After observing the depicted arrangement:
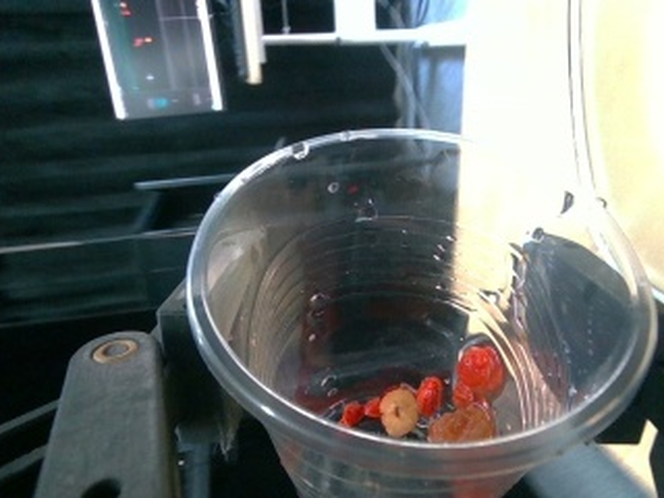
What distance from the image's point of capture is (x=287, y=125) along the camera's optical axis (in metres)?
2.083

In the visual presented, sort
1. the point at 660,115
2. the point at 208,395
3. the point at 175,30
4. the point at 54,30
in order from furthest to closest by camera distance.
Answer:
the point at 54,30 > the point at 175,30 > the point at 660,115 > the point at 208,395

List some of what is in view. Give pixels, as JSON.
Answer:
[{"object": "clear plastic cup", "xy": [422, 312]}]

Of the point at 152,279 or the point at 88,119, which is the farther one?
the point at 88,119

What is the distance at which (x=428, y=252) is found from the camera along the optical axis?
139mm

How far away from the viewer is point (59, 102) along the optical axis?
192.8cm

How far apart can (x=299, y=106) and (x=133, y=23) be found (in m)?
0.731

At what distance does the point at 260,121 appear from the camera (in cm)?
205.7

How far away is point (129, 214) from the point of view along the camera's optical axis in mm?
2109

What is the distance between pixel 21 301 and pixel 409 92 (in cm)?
205.0

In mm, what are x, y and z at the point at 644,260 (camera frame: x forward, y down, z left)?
(131, 3, -94)

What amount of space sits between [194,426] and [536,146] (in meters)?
0.355

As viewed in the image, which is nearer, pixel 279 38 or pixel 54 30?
pixel 279 38

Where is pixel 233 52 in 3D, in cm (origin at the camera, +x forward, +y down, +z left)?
(166.9, -72.1, 36.0)

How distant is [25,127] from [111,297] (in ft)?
2.684

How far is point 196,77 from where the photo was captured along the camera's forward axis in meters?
1.666

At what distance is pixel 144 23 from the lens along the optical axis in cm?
159.8

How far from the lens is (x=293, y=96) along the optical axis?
2042 millimetres
